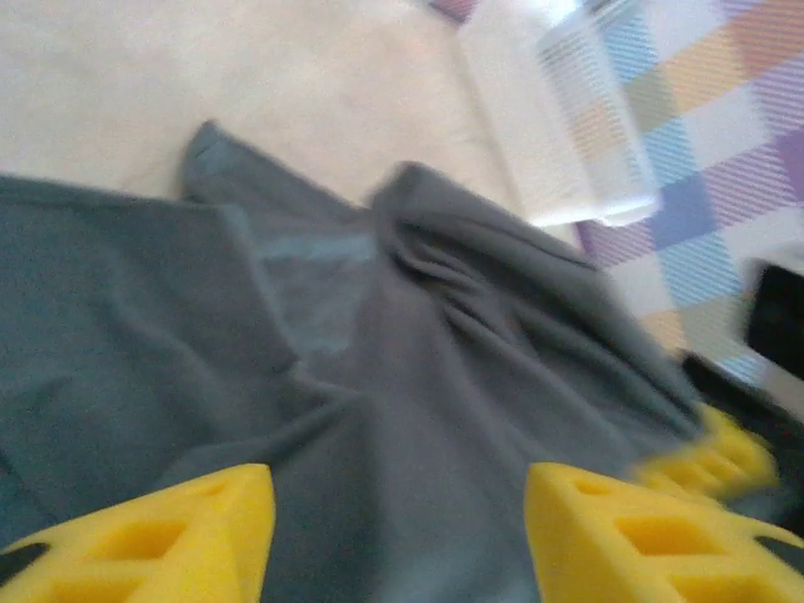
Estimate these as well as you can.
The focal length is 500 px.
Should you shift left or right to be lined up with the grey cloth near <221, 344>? Horizontally, the grey cloth near <221, 344> is offset from the gripper to the left.
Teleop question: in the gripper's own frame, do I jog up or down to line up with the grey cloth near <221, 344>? To aim directly at the grey cloth near <221, 344>, the end effector must shift, in its own frame, down.
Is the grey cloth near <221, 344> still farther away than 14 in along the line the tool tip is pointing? no
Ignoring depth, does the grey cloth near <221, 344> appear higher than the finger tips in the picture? Yes.
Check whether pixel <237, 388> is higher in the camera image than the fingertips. Yes.
